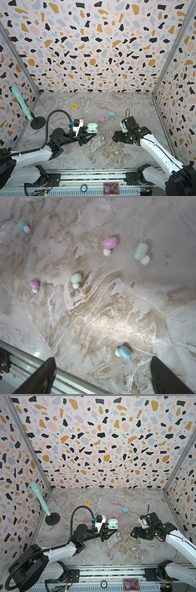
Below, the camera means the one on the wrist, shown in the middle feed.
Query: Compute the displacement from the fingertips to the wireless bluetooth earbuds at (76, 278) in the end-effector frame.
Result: left 1.8 inches, then up 1.0 inches, then forward 5.4 inches
